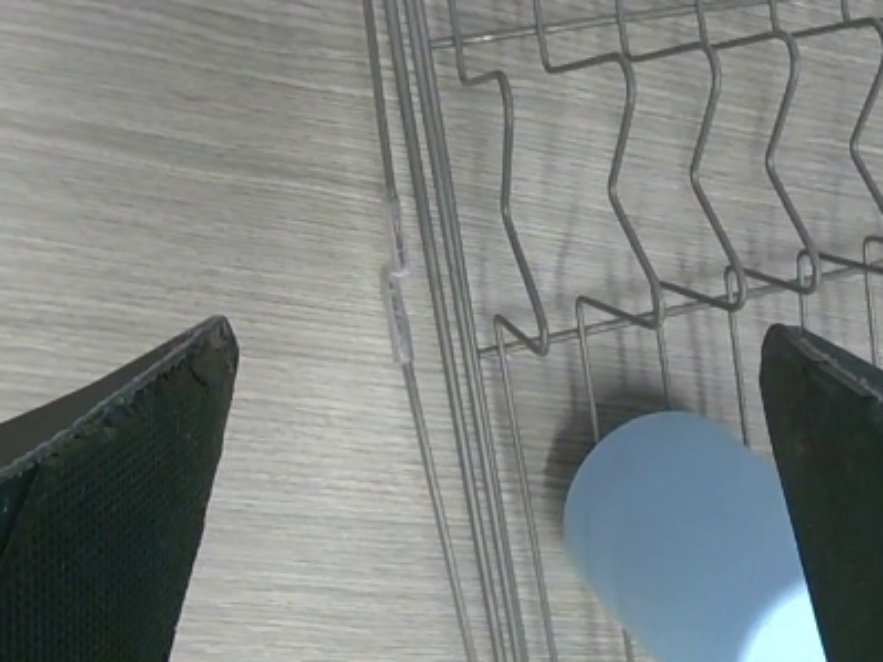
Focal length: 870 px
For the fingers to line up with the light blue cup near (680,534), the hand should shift 4.9 centimeters right.
